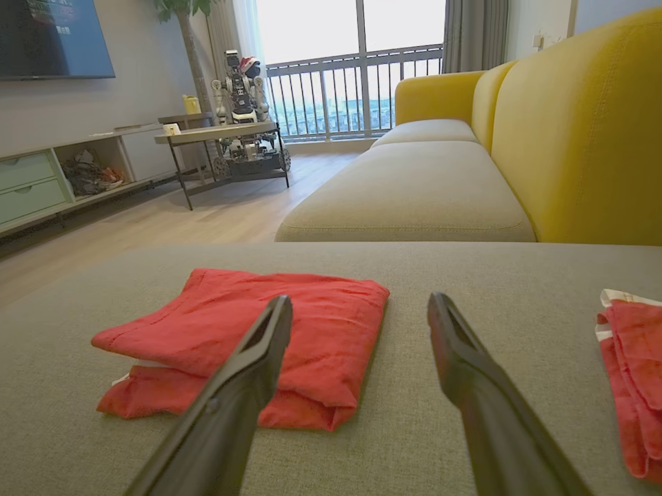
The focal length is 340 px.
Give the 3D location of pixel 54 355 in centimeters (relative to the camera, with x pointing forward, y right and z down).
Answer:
(34.2, -27.6, 10.8)

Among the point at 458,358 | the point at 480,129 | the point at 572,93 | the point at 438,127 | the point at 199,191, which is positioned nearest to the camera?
the point at 458,358

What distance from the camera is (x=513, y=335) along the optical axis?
0.887ft

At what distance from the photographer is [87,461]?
0.23 m

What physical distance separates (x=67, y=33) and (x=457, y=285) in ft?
10.21

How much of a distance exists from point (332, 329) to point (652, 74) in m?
0.57

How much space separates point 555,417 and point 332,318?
0.546 feet

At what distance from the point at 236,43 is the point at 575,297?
429.4 cm

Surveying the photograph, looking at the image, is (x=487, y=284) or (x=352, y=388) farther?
(x=487, y=284)

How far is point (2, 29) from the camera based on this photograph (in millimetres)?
2014

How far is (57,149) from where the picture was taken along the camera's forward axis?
230.7 centimetres

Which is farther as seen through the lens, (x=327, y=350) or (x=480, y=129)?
(x=480, y=129)

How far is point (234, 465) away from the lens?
0.204 ft

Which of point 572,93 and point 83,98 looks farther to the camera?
point 83,98

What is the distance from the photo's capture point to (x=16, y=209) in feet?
6.07

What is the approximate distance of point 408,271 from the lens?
0.40 meters

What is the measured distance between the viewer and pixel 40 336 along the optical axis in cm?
38.1

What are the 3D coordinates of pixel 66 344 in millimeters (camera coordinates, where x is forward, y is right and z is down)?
(358, -274, 100)

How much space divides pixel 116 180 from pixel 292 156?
1976 millimetres

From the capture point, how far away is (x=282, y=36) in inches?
153.82

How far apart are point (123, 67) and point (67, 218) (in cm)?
128.2

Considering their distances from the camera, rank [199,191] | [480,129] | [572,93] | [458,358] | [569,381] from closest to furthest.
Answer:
[458,358], [569,381], [572,93], [480,129], [199,191]

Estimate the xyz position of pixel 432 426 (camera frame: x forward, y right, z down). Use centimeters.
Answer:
(21.0, 6.6, 11.7)
